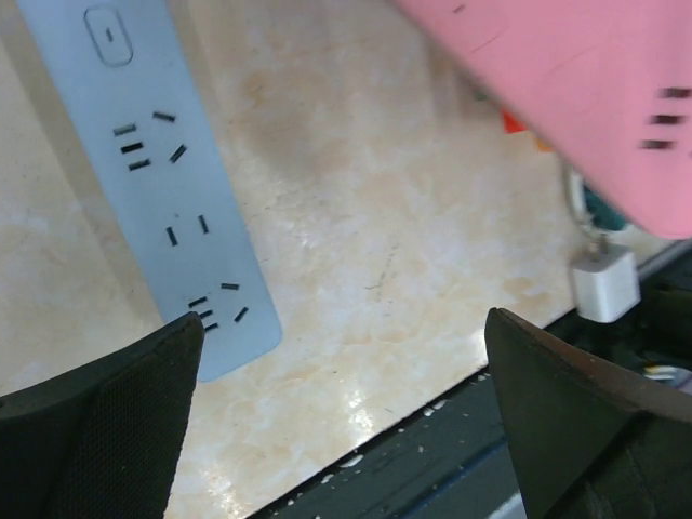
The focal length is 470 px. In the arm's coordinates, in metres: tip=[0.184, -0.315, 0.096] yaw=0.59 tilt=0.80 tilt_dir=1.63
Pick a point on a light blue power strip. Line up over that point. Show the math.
Light blue power strip: at (108, 43)
Going straight down, the gripper lands at: (260, 265)
Error right in the picture ≈ -0.060 m
Error up in the picture ≈ 0.088 m
Picture right, in the arm's axes = (cos(yaw), sin(yaw)) = (cos(0.59), sin(0.59)) = (0.831, 0.556)
Picture up, in the arm's axes = (-sin(yaw), cos(yaw)) = (-0.556, 0.831)
Move = error right × picture right + error up × picture up = -0.060 × (0.831, 0.556) + 0.088 × (-0.556, 0.831) = (-0.099, 0.040) m
Target = tip + move = (0.184, -0.315) + (-0.099, 0.040) = (0.085, -0.275) m
Length of the move = √((-0.099)² + 0.040²) = 0.107 m
Lined up already (within 0.02 m)? 0.107 ≥ 0.02, so no
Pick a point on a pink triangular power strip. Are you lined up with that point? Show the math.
Pink triangular power strip: at (650, 81)
Going straight down, the gripper lands at: (260, 265)
Error right in the picture ≈ 0.048 m
Error up in the picture ≈ 0.069 m
Picture right, in the arm's axes = (cos(yaw), sin(yaw)) = (cos(0.59), sin(0.59)) = (0.831, 0.556)
Picture up, in the arm's axes = (-sin(yaw), cos(yaw)) = (-0.556, 0.831)
Move = error right × picture right + error up × picture up = 0.048 × (0.831, 0.556) + 0.069 × (-0.556, 0.831) = (0.002, 0.084) m
Target = tip + move = (0.184, -0.315) + (0.002, 0.084) = (0.186, -0.231) m
Length of the move = √(0.002² + 0.084²) = 0.084 m
Lined up (within 0.02 m)? 0.084 ≥ 0.02, so no
